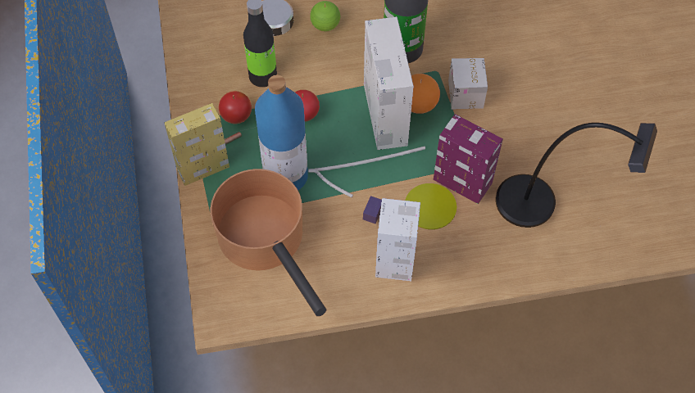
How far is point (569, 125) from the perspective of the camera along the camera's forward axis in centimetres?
209.7

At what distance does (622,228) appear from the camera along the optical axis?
6.490 ft

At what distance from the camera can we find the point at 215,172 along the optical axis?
2.034 metres

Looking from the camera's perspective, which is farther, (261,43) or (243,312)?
(261,43)

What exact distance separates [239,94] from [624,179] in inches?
31.03

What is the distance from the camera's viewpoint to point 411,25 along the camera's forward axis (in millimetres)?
2068

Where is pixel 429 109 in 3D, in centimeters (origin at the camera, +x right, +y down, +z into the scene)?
(16.6, -17.7, 207.4)

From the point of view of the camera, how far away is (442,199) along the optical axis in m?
2.005

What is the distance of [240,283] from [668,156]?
2.933ft

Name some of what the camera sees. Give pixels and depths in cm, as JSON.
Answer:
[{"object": "can", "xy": [278, 15], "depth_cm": 219.5}, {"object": "coaster", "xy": [433, 205], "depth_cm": 199.7}]

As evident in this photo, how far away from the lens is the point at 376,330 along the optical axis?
258.0 centimetres

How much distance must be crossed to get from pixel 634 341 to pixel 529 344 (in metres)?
0.266

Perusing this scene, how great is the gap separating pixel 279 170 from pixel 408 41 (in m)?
0.410

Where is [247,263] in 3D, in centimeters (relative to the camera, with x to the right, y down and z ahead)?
(-18.8, 12.5, 190.7)

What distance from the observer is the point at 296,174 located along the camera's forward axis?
1.965 meters

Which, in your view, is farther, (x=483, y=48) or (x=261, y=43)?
(x=483, y=48)

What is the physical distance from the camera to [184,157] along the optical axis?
1.943 meters

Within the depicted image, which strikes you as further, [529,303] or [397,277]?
[529,303]
